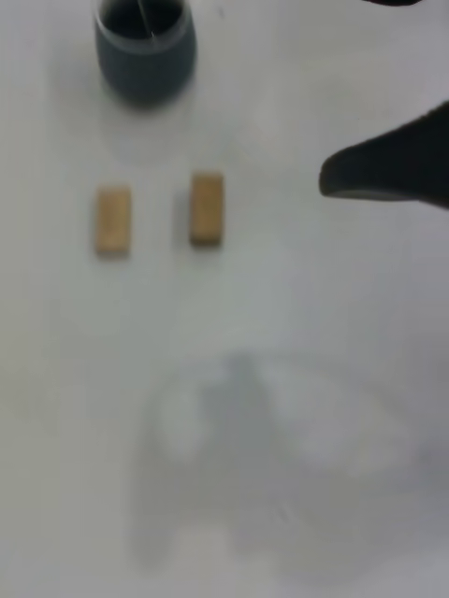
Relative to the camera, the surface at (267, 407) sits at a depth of 20 inches.
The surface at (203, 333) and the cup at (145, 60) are 10 inches apart.
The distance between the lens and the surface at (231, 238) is 21 inches.
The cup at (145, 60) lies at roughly 20 inches from the camera.
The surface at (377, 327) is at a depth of 21 inches.
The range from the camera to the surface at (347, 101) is 22 inches.
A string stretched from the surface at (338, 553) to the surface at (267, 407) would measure 5 inches.
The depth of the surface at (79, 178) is 22 inches.
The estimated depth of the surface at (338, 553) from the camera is 19 inches.
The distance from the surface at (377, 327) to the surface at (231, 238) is 6 inches.
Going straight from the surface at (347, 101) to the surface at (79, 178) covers 11 inches.
